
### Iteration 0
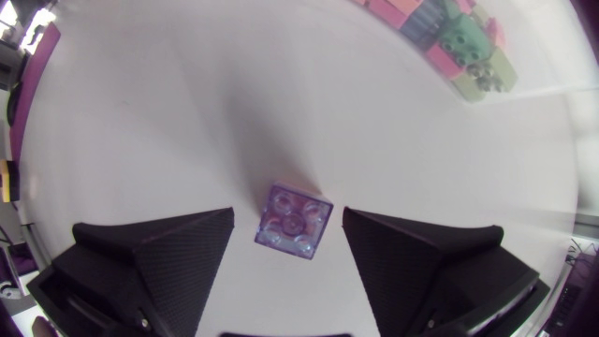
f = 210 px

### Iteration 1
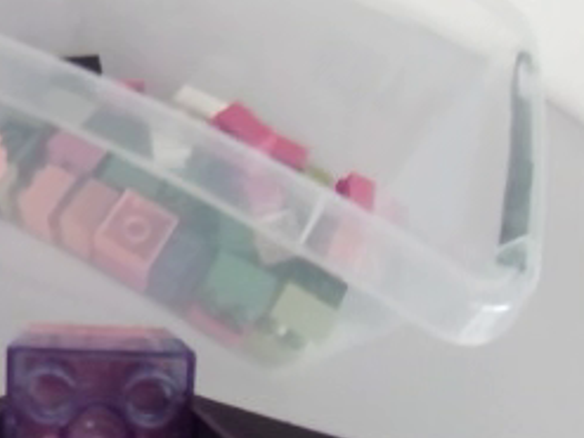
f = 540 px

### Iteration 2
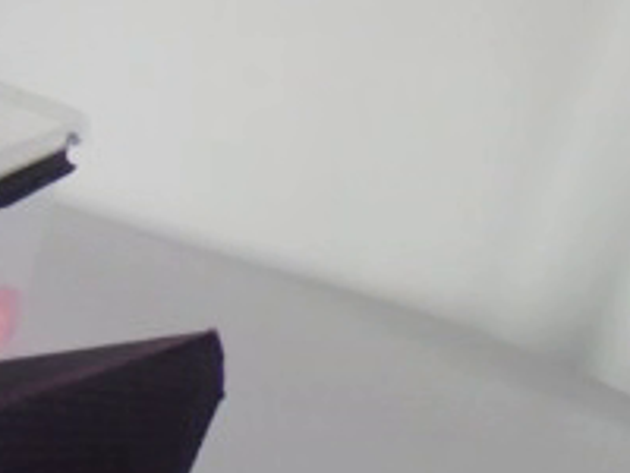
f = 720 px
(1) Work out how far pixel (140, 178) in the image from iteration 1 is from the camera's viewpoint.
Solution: Approx. 17.9 cm.
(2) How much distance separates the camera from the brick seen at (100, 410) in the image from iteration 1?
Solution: Approx. 8.2 cm.
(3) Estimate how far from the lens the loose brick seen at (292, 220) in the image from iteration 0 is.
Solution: Approx. 9.9 cm.
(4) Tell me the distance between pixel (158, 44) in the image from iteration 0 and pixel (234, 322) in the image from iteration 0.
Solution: Approx. 25.0 cm.
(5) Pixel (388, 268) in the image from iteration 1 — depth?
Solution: Approx. 14.1 cm.
